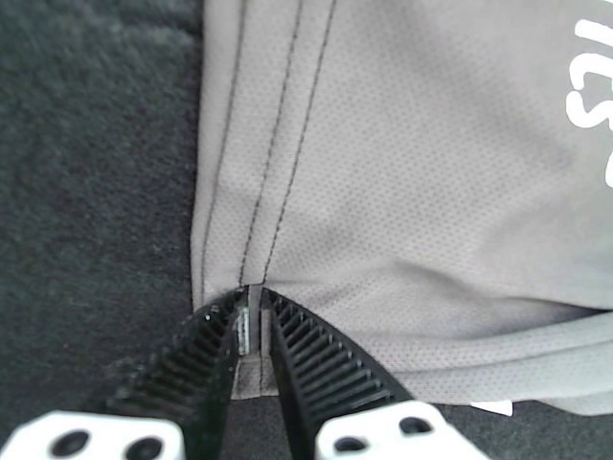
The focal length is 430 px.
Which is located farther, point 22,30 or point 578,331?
point 578,331

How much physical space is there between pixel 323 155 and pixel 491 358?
0.094 m

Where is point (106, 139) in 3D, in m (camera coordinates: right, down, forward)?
(-0.050, -0.023, 0.117)

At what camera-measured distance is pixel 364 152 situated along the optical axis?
12.5 cm

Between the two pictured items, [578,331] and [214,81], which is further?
[578,331]

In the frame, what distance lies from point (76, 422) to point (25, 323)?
7.7 cm

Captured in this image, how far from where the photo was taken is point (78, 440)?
6.9 centimetres

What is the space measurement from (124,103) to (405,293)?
101 millimetres

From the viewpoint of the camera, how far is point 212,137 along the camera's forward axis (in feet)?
0.384

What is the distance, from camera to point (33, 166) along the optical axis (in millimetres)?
117

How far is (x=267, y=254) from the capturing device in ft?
0.414

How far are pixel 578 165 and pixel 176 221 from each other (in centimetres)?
12.6

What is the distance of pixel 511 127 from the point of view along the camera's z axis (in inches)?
5.16

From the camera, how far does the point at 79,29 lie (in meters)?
0.107

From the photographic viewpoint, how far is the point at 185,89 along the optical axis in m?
0.115

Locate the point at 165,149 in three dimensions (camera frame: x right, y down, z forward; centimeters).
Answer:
(-3.6, -2.1, 12.0)
